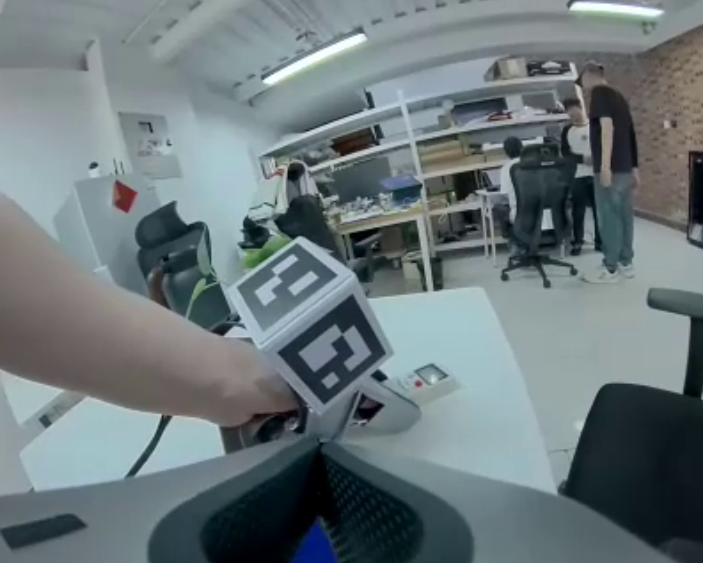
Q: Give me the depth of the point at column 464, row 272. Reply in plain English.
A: Depth: 9 feet.
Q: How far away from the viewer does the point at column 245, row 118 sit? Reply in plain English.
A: 10 feet or so.
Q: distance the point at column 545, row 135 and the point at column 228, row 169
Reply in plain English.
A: About 12 feet, straight-line.
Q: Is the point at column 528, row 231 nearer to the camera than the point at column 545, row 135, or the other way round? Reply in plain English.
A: That would be the point at column 528, row 231.
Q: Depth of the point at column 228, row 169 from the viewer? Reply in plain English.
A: Around 9 feet.
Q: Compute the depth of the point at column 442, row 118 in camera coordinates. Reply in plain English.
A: Approximately 9 feet.
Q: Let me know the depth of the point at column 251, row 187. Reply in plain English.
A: About 10 feet from the camera.
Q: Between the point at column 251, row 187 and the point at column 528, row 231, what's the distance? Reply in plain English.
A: It's about 10 feet.
